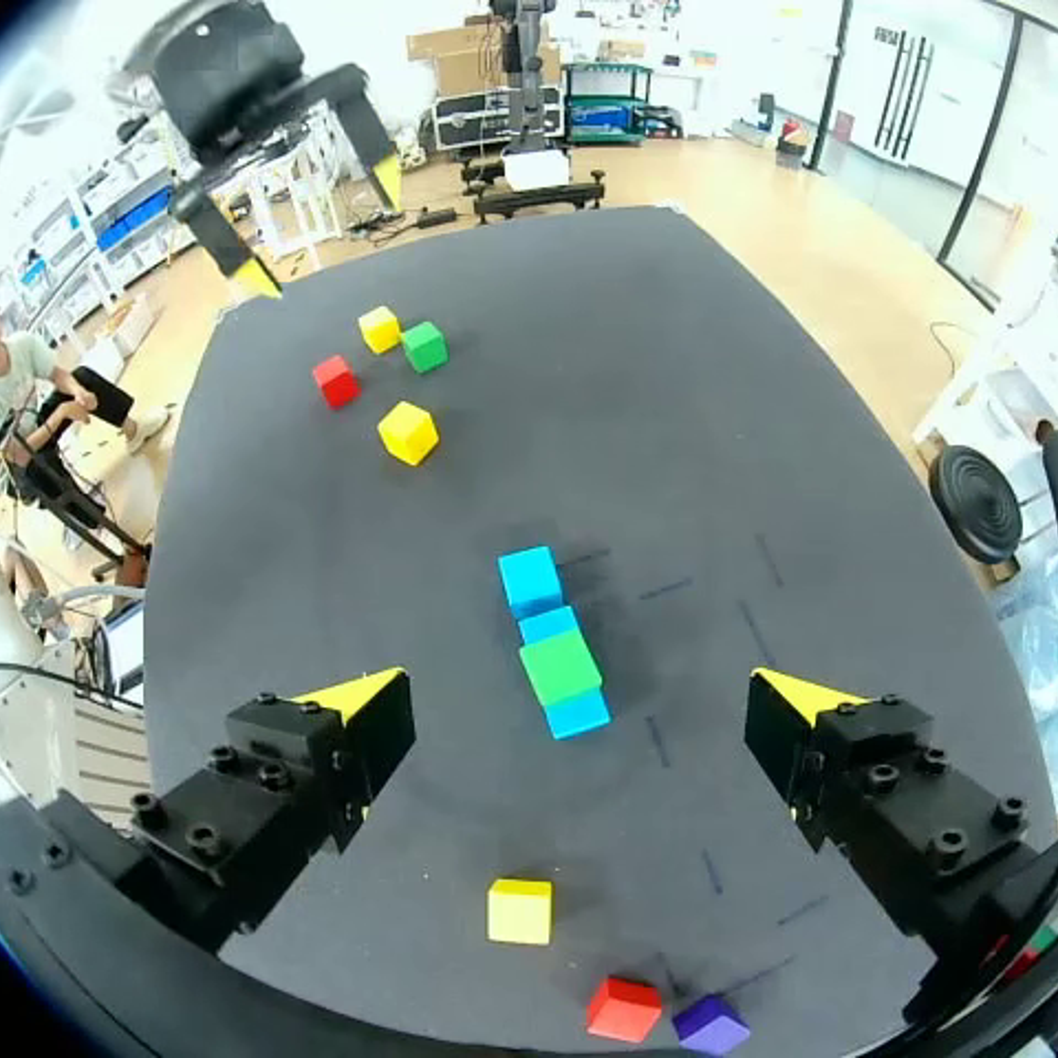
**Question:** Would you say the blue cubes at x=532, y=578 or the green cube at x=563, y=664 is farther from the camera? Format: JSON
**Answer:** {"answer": "blue cubes"}

